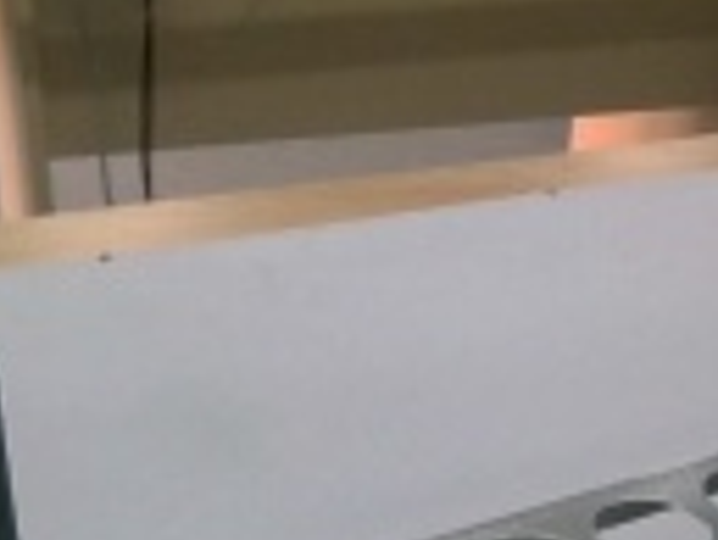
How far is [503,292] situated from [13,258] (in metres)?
0.207

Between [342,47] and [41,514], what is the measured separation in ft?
4.916

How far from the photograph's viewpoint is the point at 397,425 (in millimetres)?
361

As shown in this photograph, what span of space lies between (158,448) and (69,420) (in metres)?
0.031

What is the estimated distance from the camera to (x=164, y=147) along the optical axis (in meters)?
1.734

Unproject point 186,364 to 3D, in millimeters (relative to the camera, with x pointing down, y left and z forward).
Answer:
(31, 54, 394)

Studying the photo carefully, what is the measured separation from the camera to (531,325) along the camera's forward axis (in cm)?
42.4

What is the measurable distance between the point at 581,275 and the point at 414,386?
4.47 inches

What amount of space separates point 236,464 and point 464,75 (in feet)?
5.108

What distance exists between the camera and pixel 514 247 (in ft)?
1.617

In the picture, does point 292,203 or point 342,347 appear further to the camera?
point 292,203

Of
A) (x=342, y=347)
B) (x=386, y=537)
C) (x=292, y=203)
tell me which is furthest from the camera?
(x=292, y=203)

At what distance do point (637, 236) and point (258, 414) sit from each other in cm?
21.0

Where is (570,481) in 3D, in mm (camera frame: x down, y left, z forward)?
(60, -60, 334)

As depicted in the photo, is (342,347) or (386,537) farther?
(342,347)

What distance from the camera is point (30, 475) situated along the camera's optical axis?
33.4cm

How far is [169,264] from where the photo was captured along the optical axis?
47.0 centimetres

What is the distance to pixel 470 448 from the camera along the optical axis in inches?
13.78

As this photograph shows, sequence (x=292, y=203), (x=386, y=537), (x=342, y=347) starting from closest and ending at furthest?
1. (x=386, y=537)
2. (x=342, y=347)
3. (x=292, y=203)

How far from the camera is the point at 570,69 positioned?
6.235 ft

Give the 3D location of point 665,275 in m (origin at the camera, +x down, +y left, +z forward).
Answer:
(0.002, -0.121, 0.468)

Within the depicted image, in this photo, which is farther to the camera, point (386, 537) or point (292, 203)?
point (292, 203)

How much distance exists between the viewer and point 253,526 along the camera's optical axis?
31.2 centimetres
